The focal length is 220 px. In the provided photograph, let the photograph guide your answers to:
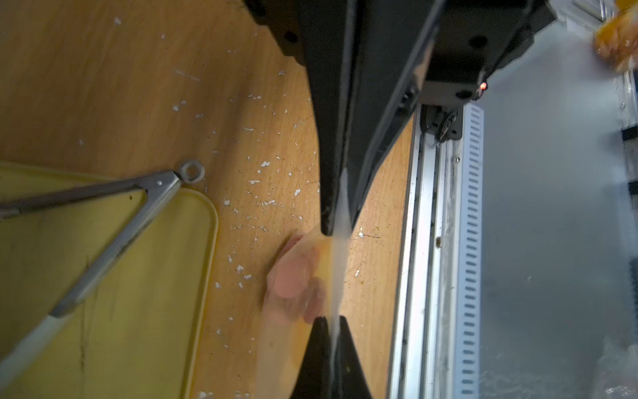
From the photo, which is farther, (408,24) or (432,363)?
(432,363)

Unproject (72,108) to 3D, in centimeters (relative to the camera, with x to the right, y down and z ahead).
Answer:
(-25.7, -8.8, 22.7)

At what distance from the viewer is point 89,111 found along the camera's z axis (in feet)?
0.76

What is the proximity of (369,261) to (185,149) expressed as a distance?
254mm

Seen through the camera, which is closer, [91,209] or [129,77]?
[91,209]

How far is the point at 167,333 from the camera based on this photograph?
21.5 cm

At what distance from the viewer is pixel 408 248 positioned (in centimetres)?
31.2

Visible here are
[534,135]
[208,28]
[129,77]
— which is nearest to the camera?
[129,77]

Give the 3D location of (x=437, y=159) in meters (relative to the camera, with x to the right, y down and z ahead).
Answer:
(0.179, -0.063, 0.358)

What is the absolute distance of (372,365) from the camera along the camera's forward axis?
270 mm

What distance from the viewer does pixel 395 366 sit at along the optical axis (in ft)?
0.91

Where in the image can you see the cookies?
(293, 276)

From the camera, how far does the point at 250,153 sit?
27.0 cm

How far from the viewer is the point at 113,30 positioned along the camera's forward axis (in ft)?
0.82

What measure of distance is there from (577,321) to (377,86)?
55.7 centimetres

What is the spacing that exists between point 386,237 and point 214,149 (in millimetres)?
241

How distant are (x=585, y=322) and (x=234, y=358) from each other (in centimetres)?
56.0

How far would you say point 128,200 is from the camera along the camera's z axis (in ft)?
0.74
